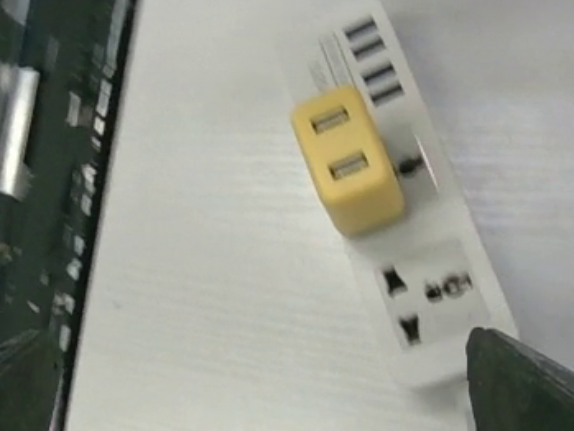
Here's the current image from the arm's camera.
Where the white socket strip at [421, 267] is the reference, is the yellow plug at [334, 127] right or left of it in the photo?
left
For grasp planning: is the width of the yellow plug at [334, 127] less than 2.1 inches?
yes
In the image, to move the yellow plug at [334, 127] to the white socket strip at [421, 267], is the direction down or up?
down
